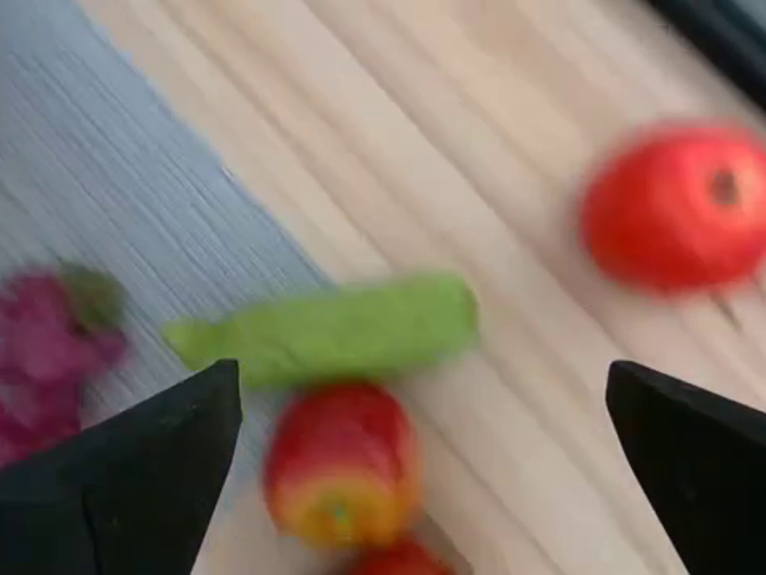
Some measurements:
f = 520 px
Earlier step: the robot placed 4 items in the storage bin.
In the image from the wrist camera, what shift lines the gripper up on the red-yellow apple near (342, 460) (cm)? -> left 2.5; down 6.2
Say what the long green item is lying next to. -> It is next to a red and yellow apple-like fruit.
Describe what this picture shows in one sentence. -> A blurry view past two dark gripper fingers shows colourful fruit- and vegetable-like items on a pale wooden surface partly covered by a grey-blue cloth.
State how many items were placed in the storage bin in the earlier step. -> 4 items
